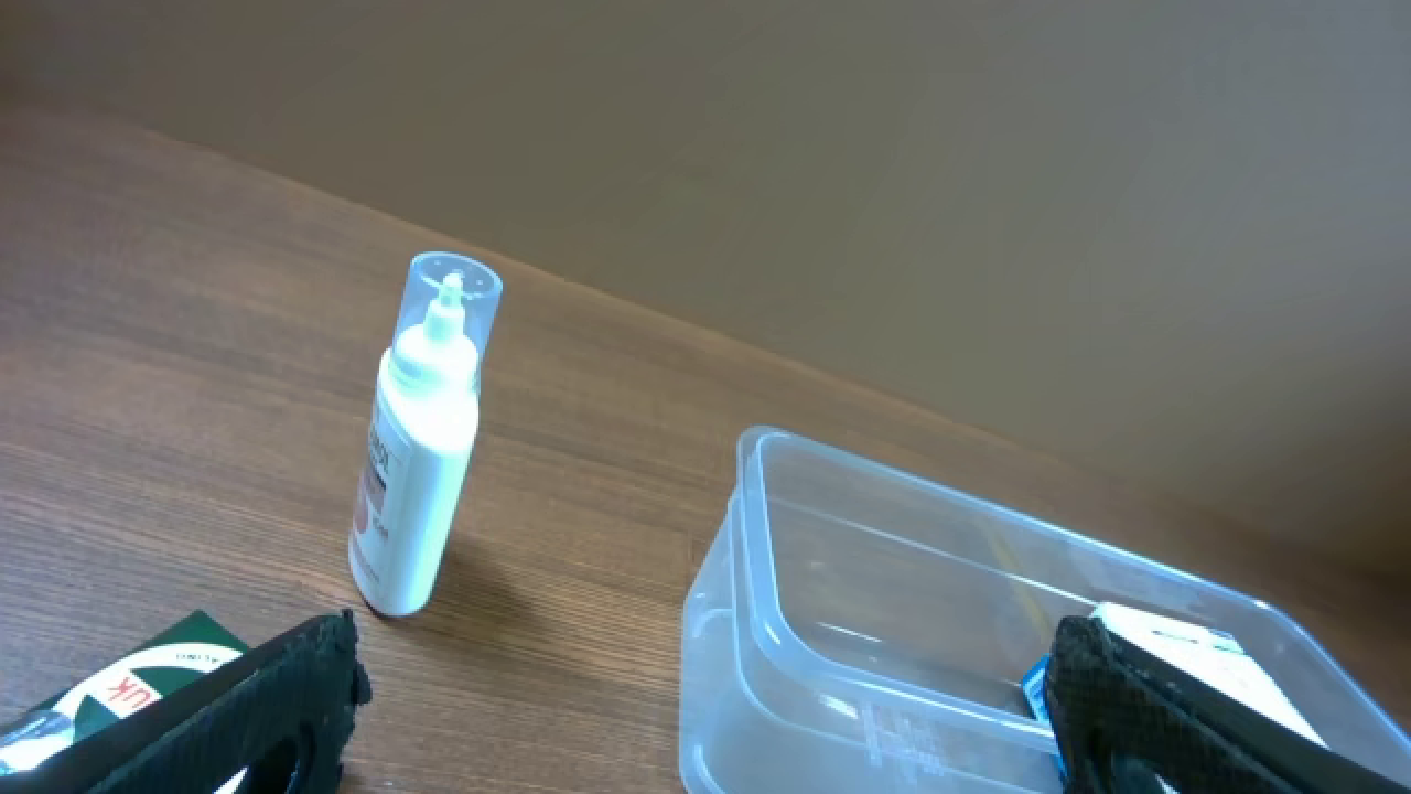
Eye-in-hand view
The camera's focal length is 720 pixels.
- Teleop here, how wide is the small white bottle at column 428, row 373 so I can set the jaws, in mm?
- Around 34 mm, I'd say.
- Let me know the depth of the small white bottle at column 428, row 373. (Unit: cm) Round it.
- 24 cm or so.
